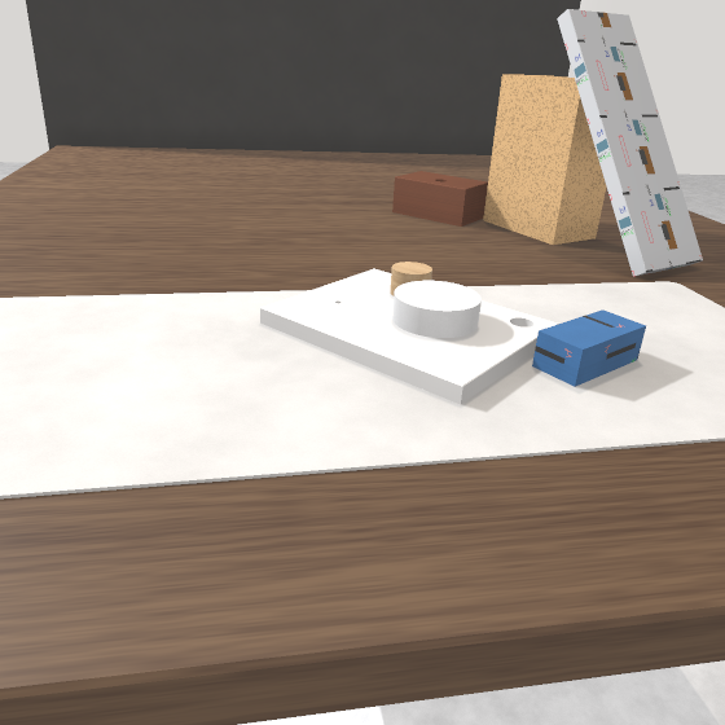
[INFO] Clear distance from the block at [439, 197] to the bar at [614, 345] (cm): 30.0
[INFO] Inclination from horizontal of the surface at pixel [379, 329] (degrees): 0
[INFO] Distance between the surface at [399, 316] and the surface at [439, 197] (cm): 33.3
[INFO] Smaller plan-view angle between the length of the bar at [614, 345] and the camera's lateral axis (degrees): 38
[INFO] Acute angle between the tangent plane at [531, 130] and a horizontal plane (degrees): 90
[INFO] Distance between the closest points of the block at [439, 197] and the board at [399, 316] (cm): 21.8
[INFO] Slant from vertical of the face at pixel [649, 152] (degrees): 34
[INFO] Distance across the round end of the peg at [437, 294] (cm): 5.5
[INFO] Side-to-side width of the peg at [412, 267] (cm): 2.8
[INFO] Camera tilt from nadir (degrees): 64
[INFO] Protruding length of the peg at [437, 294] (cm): 1.7
